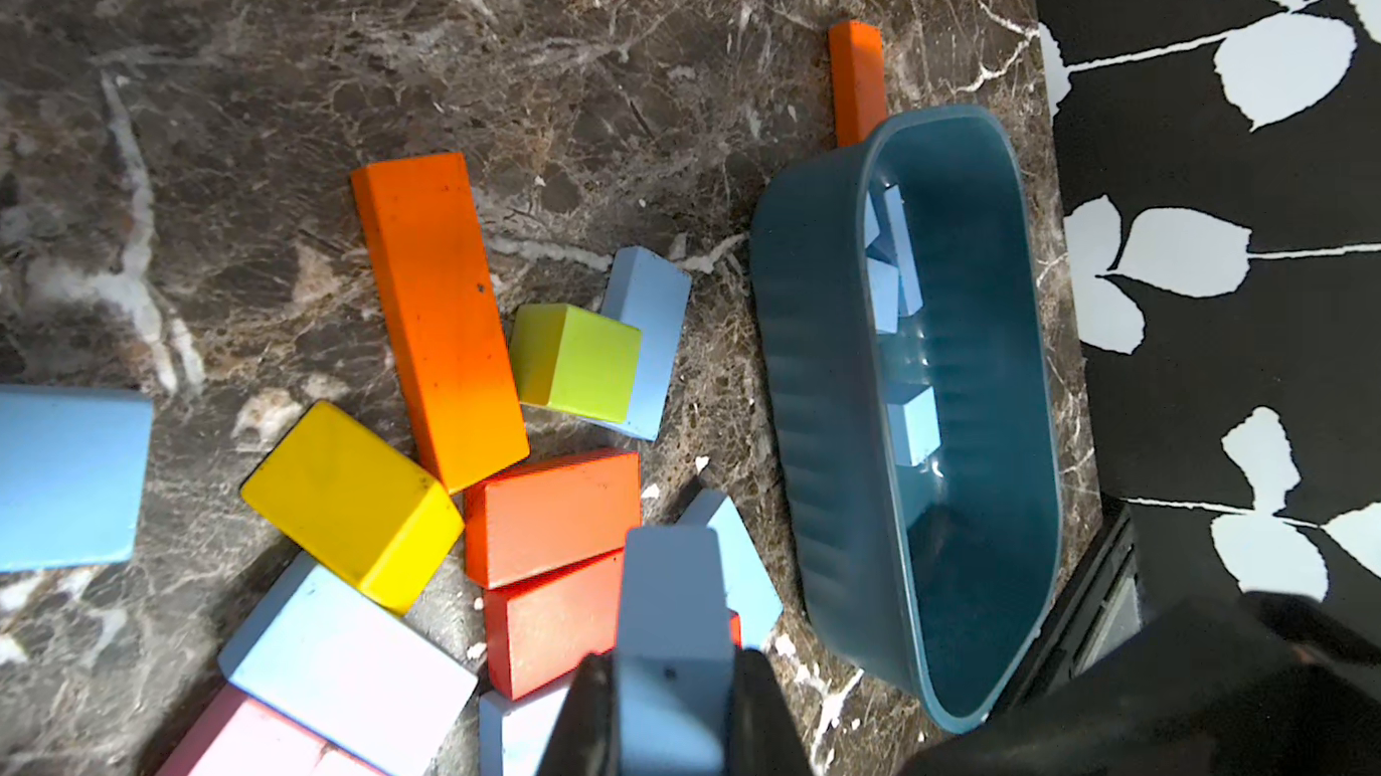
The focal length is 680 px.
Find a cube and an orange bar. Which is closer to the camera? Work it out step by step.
Cube: at (323, 652), depth ≈ 16.6 cm
Orange bar: at (416, 200), depth ≈ 18.7 cm
Compare the depths: 16.6 < 18.7
Answer: cube
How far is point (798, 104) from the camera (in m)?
0.331
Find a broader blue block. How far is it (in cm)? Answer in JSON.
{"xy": [34, 489], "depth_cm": 12.3}
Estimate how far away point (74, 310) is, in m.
0.150
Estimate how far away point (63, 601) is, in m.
0.147
